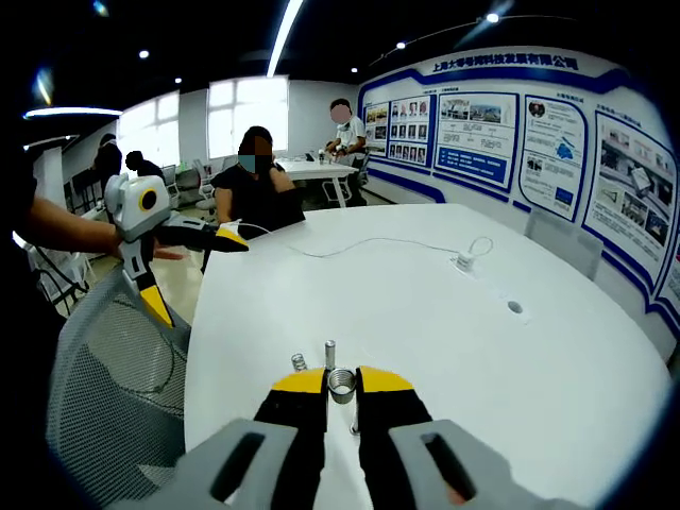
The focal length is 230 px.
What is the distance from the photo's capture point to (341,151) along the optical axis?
2466 millimetres

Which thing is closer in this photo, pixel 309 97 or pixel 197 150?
pixel 197 150

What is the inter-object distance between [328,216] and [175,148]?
177.12 inches

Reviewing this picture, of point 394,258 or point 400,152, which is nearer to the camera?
point 394,258

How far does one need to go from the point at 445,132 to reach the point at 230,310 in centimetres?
291.8

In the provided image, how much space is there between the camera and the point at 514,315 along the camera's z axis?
34.7 cm

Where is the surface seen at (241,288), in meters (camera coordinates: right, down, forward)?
(-0.201, 0.050, 0.406)

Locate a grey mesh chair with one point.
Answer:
(118, 372)

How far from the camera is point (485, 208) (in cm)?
204.1

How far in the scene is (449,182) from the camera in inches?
96.00

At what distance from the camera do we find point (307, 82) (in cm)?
340.3

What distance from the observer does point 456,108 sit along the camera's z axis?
192.8cm

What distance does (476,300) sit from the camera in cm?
39.2

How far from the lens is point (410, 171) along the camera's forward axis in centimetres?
310.0

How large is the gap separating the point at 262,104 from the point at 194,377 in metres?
4.722

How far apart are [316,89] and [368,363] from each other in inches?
194.87

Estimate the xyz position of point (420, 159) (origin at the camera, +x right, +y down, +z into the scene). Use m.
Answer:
(1.081, -1.467, 2.816)

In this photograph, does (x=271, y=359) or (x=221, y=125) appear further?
(x=221, y=125)
